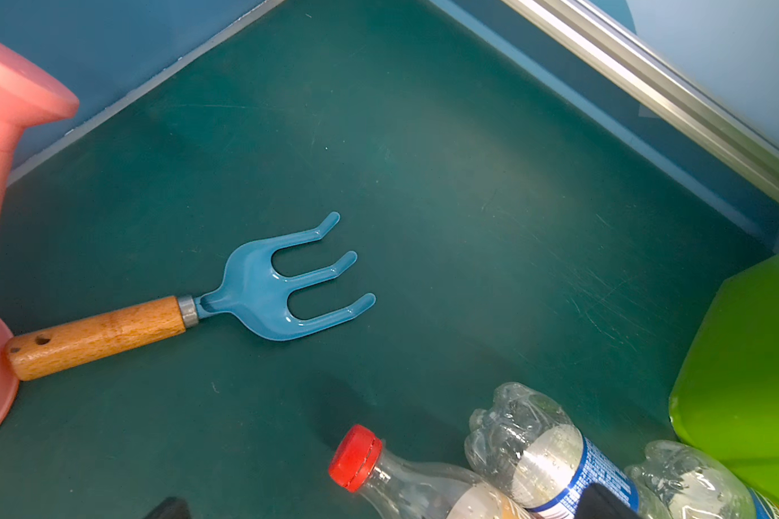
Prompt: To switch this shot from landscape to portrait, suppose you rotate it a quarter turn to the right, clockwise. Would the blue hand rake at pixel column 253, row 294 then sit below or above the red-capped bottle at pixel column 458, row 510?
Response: above

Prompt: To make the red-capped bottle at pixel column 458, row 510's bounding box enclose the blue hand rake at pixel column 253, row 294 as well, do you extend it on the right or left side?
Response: left

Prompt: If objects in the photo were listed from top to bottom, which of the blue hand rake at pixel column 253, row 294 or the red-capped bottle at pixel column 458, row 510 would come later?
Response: the red-capped bottle

